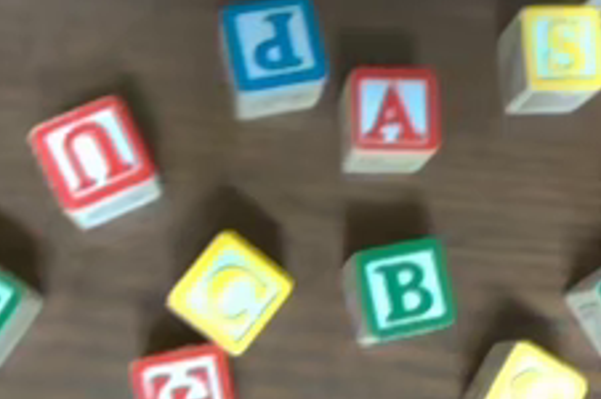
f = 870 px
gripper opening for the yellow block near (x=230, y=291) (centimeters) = 3
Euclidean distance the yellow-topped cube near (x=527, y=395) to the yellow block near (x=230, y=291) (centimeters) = 11
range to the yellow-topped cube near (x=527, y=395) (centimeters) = 29
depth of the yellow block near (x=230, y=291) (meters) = 0.28
